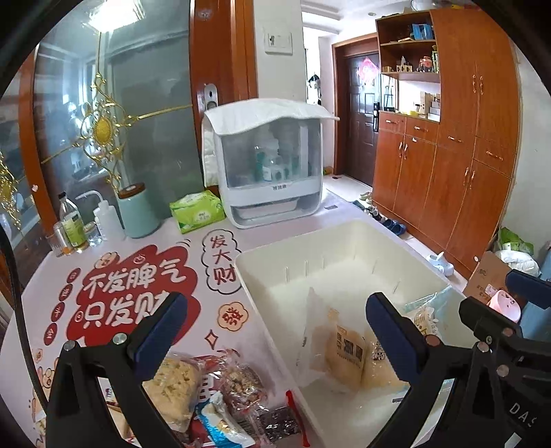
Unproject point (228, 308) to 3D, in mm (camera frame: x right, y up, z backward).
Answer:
(-74, -121, -324)

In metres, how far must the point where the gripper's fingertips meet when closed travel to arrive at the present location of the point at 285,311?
0.203

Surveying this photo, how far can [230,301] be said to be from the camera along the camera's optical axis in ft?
1.107

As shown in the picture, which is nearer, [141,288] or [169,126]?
[141,288]

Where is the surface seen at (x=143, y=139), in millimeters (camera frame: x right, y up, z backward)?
(-387, 279, -495)

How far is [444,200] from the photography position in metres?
1.259

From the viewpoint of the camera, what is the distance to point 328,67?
230.7 centimetres

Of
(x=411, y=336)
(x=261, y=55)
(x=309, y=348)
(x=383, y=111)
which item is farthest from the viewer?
(x=383, y=111)

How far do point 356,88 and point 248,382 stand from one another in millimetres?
3289

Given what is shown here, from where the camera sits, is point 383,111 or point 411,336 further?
point 383,111

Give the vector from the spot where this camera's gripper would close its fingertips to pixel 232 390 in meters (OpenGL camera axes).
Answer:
(-0.046, -0.143, -0.058)

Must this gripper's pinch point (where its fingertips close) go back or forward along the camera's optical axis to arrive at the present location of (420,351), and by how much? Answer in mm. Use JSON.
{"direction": "back", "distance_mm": 75}

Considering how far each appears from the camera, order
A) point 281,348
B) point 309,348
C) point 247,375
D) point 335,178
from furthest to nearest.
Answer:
point 335,178, point 281,348, point 247,375, point 309,348

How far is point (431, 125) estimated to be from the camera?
115.4cm

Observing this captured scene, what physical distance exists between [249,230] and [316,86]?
305.5 centimetres

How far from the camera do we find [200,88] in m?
0.471

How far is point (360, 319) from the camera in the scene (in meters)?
0.286

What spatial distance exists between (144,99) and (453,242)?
2.027m

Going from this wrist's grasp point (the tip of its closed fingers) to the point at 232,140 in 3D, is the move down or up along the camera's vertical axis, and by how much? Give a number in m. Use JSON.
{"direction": "up", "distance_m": 0.227}

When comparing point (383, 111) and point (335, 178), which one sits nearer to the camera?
point (383, 111)

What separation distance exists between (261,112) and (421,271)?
0.420 metres

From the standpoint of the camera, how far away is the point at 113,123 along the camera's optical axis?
42.6cm

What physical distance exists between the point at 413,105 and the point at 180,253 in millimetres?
2266

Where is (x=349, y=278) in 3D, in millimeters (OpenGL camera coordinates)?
(137, -81, -362)

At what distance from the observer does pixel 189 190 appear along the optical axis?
63.0cm

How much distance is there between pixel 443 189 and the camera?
1246 mm

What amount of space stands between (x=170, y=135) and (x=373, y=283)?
0.638 meters
